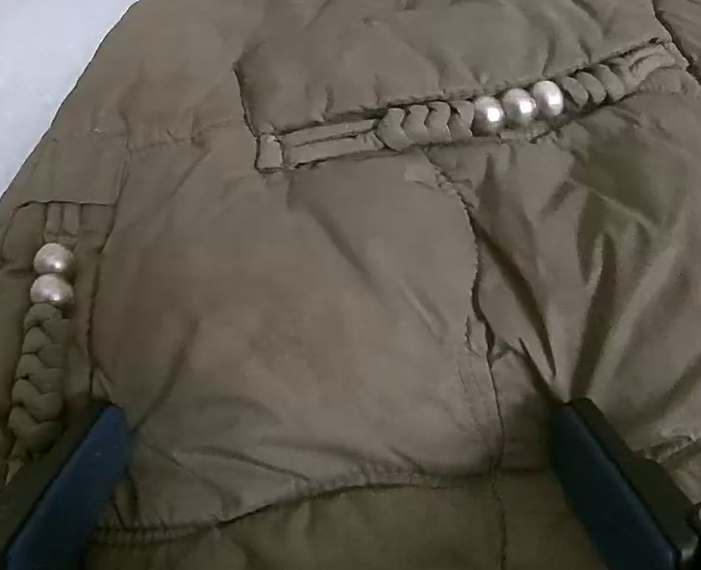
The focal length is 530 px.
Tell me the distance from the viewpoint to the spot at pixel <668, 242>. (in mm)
102 mm
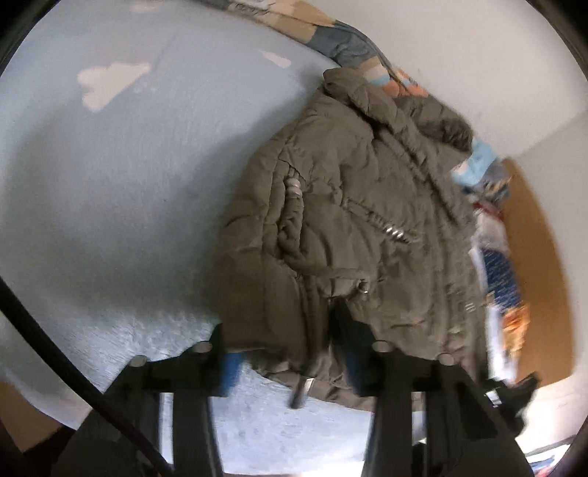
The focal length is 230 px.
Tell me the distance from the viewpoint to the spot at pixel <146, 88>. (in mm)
156 mm
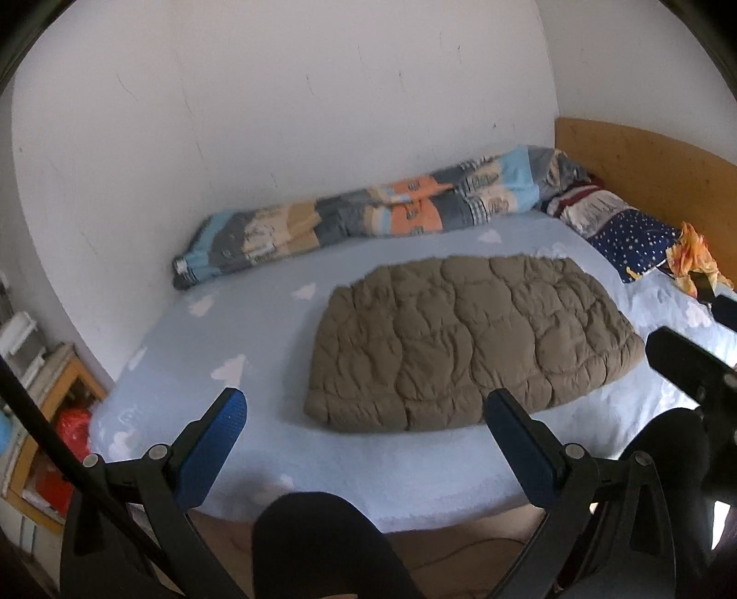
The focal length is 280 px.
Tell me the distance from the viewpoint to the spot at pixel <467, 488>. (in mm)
305 mm
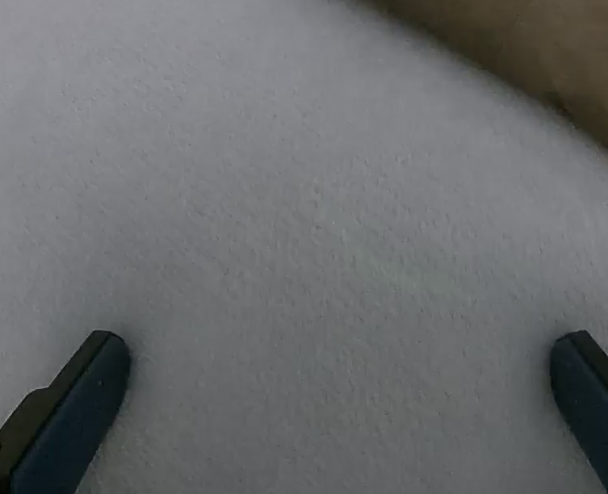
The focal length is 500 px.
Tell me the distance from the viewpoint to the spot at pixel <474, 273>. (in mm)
108 mm
